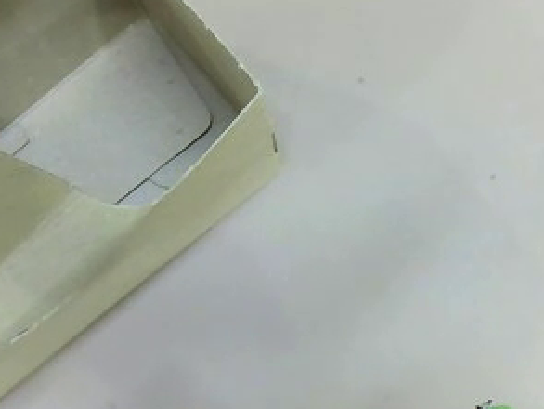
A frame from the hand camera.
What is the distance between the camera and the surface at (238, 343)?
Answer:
roughly 0.237 metres
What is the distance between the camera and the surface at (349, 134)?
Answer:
roughly 0.245 metres
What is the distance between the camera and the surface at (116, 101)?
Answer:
roughly 0.255 metres
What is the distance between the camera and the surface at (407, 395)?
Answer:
roughly 0.229 metres
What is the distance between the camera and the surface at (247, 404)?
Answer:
roughly 0.233 metres
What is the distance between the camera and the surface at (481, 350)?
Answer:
roughly 0.229 metres
